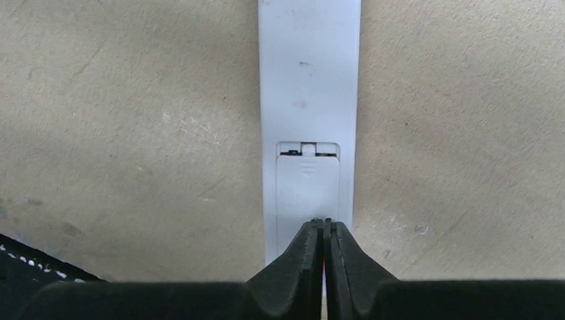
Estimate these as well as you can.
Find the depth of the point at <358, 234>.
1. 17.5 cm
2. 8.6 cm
1

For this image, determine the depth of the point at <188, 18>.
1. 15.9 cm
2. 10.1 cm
1

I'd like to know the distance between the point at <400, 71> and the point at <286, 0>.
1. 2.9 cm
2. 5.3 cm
2

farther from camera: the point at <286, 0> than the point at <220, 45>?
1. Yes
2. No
2

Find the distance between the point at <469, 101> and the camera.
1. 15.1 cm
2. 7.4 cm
1

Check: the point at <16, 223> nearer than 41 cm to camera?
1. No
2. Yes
2

